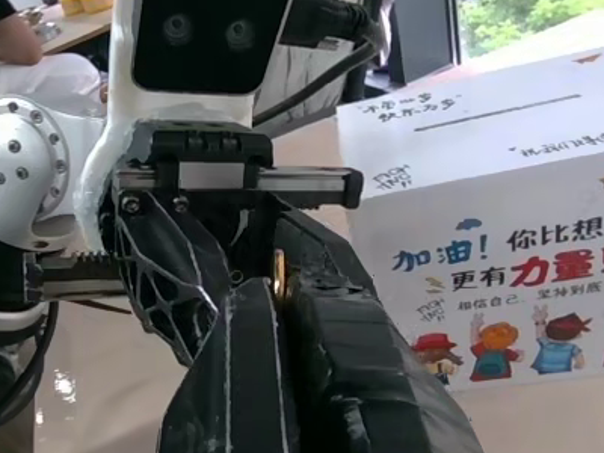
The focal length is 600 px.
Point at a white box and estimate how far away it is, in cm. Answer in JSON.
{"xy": [532, 225], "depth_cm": 29.5}
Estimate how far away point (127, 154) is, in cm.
17.6
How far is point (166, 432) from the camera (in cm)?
6.2
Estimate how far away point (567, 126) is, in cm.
29.6
